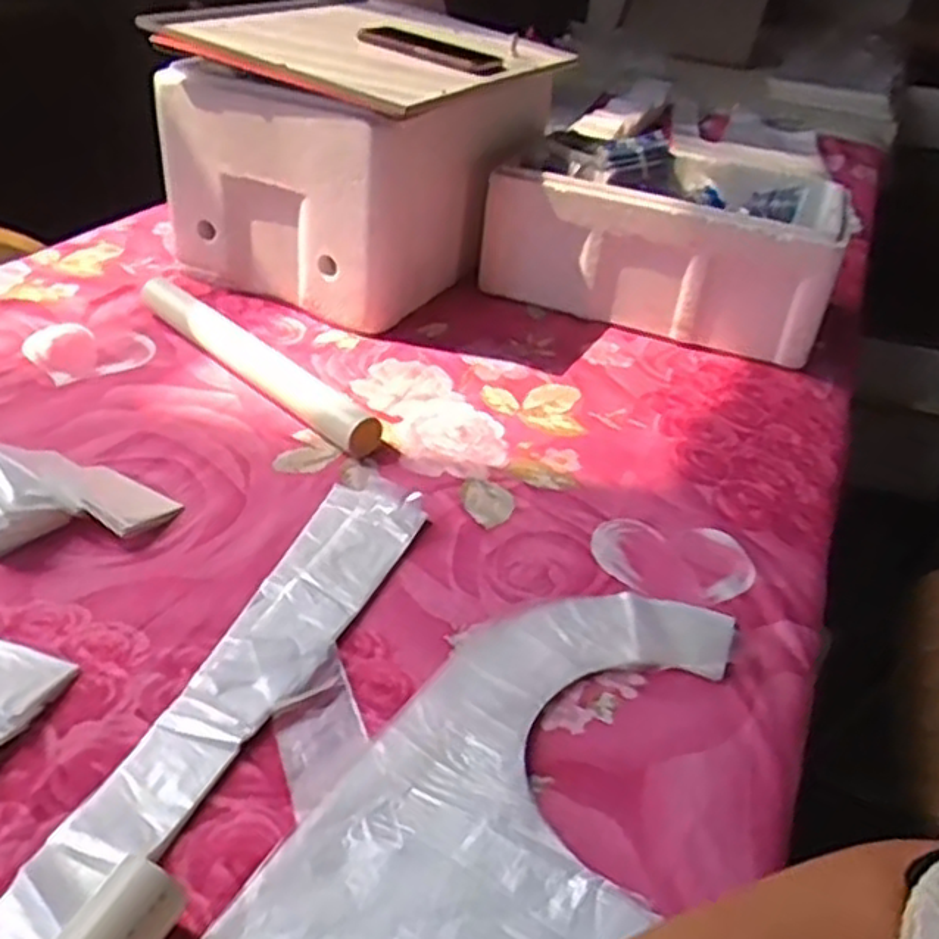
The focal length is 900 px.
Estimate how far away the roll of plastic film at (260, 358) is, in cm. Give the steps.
Opposite edges: (145, 282), (379, 448)
Actual span ~ 28.0 cm
Span in the image = sqrt((379 - 145)**2 + (448 - 282)**2) = 287 px
Depth = focal length * actual span / span in the image = 900 * 28.0 / 287 = 87.8 cm
